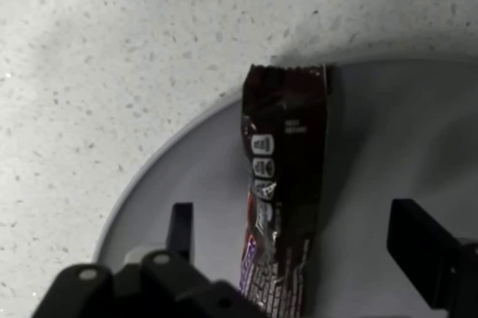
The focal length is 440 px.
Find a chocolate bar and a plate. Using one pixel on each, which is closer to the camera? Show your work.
Chocolate bar: at (285, 197), depth ≈ 16.1 cm
Plate: at (364, 282), depth ≈ 21.1 cm
Comparison: 16.1 < 21.1
Answer: chocolate bar
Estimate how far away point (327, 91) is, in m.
0.155
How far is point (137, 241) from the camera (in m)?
0.203
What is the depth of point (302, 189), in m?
0.161
